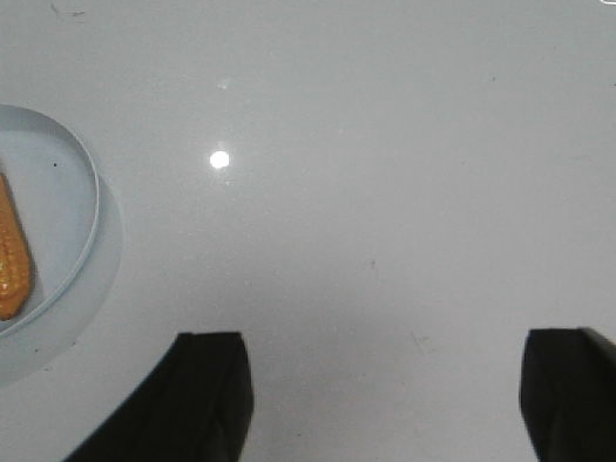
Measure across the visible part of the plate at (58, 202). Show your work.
True size ≈ 14.0 cm
Edge pixels: (49, 117), (49, 306)
Apparent size = 306 − 117 = 189 px
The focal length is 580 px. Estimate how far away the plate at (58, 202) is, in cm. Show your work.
Depth = focal length × true size ÷ apparent size = 580 × 14.0 ÷ 189 = 43.0 cm
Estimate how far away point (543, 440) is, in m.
0.098
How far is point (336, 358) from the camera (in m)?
0.374
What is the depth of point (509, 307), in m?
0.389
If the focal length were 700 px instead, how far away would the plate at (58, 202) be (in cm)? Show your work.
Depth = focal length × true size ÷ apparent size = 700 × 14.0 ÷ 189 = 51.9 cm
